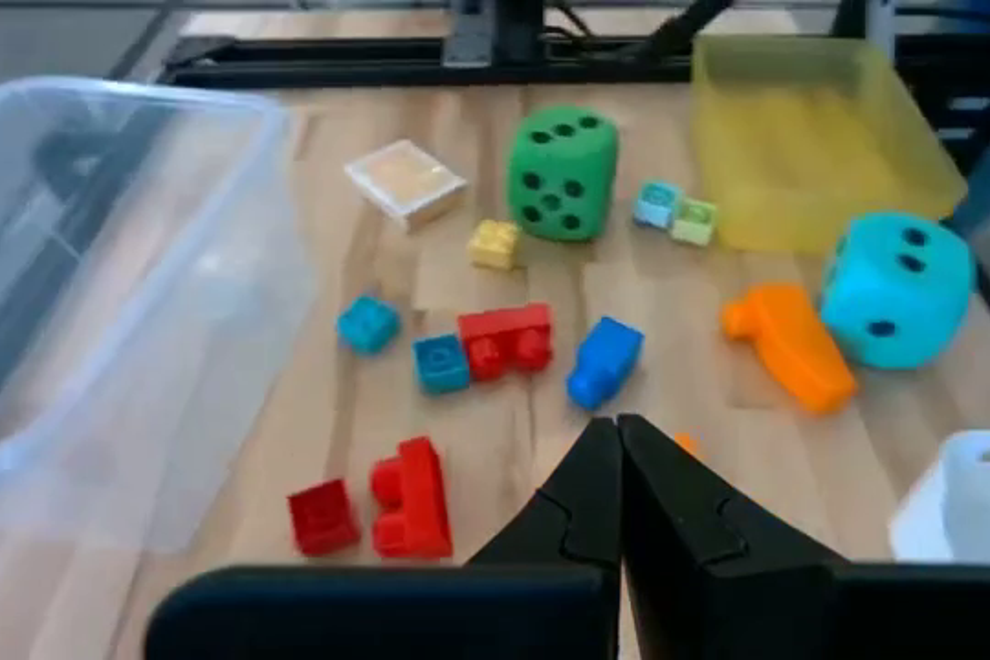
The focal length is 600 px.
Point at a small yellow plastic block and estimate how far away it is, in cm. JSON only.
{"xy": [494, 239], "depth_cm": 47.1}
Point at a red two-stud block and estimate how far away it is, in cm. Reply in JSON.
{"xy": [413, 532], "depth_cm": 31.6}
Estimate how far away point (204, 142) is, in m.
0.379
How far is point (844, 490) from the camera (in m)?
0.368
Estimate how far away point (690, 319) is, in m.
0.451
